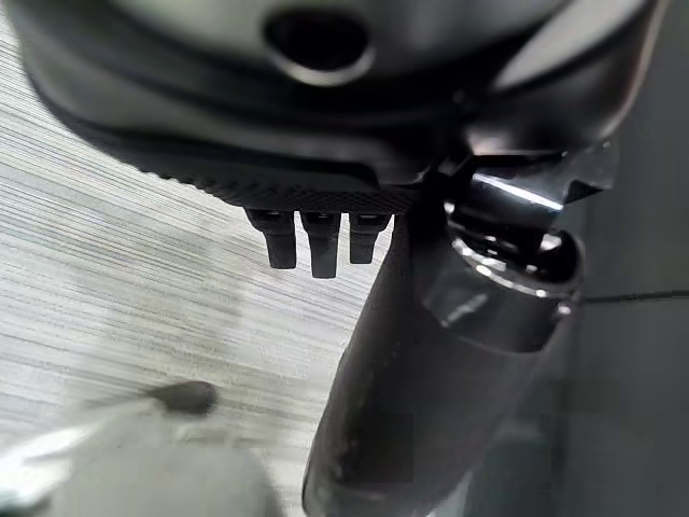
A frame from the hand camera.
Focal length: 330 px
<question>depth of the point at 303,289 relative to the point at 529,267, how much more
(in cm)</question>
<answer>58.8</answer>
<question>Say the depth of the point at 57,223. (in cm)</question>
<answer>51.2</answer>
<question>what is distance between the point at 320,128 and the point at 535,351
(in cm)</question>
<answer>6.6</answer>
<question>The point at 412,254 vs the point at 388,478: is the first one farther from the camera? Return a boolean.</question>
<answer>false</answer>
